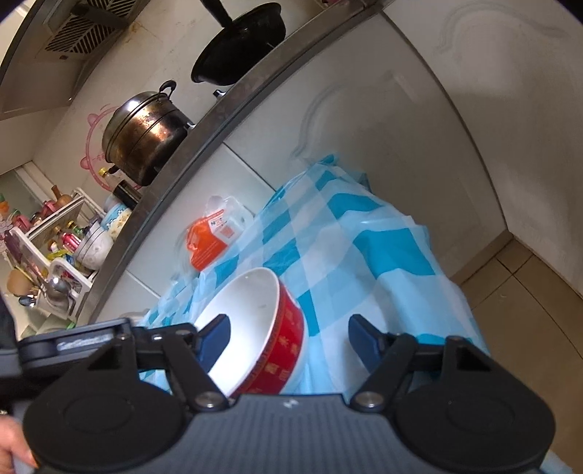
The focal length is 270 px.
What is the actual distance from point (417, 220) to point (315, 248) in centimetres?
37.5

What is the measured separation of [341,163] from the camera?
0.467 metres

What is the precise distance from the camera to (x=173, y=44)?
26.91 inches

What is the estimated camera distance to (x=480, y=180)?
0.484m

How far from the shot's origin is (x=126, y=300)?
2.026 ft

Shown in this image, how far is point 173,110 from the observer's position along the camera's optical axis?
60.7 centimetres

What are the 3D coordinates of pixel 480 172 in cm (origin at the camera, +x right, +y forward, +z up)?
(41.4, 47.3, 18.4)

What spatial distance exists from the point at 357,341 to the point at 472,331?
73 millimetres

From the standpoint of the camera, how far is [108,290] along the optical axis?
0.593m

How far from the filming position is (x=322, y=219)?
0.279 m

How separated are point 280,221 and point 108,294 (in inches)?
21.31

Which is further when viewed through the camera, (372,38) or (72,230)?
(72,230)

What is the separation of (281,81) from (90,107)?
3.021 feet

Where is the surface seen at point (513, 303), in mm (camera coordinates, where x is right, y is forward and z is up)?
(549, 499, -116)

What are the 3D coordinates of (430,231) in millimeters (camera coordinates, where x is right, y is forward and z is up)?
(310, 547, 55)

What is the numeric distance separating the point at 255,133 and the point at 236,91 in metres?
0.084

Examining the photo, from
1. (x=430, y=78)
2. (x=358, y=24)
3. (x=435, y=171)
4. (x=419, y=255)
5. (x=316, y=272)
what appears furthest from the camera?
(x=435, y=171)

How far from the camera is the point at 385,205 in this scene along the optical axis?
25.9 centimetres

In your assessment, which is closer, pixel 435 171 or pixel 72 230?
pixel 435 171

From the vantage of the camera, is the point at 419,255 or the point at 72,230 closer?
the point at 419,255

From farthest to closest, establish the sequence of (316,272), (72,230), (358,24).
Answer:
(72,230), (358,24), (316,272)

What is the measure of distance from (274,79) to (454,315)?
1.370ft

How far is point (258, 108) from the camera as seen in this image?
0.411 metres
